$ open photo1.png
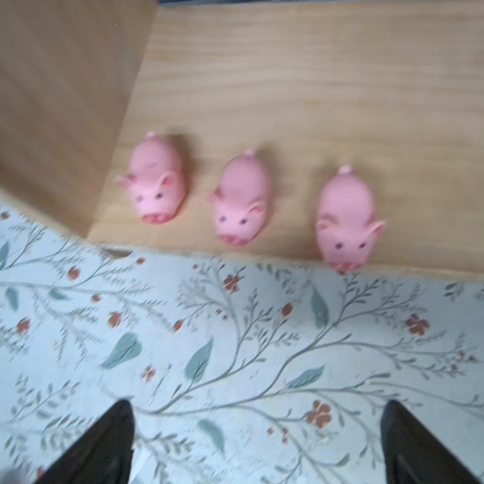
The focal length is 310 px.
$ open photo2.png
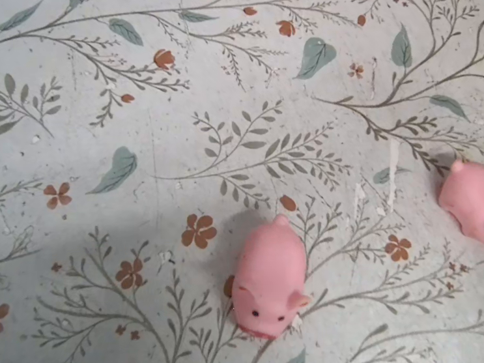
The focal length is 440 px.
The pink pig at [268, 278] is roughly 32 millimeters across.
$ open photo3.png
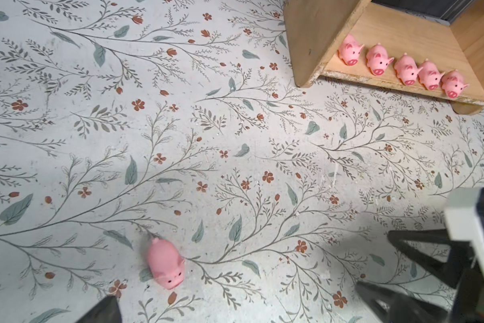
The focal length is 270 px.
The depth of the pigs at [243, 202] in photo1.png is 162 millimeters.
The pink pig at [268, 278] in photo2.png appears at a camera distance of 188 millimeters.
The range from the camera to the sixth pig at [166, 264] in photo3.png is 270 millimeters.
